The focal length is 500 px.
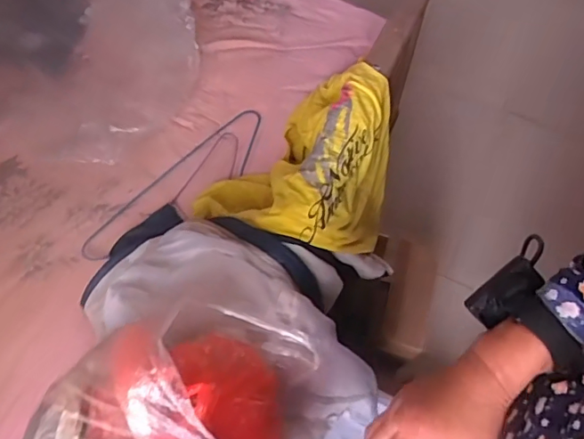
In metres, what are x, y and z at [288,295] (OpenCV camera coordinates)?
(-0.004, 0.091, 0.633)

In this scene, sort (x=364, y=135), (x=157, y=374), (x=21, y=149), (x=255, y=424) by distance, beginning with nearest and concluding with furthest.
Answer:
(x=157, y=374) → (x=255, y=424) → (x=364, y=135) → (x=21, y=149)

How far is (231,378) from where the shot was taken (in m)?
0.534

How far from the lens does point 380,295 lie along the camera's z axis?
3.242ft

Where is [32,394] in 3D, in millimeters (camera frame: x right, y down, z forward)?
(-376, 249, 767)

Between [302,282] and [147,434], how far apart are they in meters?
0.273

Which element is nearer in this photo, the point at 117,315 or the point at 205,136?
the point at 117,315

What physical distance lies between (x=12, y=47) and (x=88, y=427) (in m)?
0.886

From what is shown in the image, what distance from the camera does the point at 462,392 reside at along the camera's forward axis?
419 millimetres

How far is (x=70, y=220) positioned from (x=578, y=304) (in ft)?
2.624

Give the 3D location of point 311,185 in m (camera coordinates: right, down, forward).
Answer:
(0.028, -0.051, 0.715)

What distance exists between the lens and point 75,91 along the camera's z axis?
973 millimetres

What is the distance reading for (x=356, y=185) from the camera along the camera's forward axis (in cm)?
77.3

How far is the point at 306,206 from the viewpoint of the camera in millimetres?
697

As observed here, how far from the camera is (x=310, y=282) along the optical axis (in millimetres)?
675

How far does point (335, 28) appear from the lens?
108.9 centimetres

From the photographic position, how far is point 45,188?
36.71 inches

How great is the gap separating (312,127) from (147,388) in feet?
1.866

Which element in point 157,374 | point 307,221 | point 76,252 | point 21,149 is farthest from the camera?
point 21,149

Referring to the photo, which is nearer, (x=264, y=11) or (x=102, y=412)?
(x=102, y=412)

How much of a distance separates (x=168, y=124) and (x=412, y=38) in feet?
1.664

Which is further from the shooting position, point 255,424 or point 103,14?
point 103,14

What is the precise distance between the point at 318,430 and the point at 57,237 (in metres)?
0.548
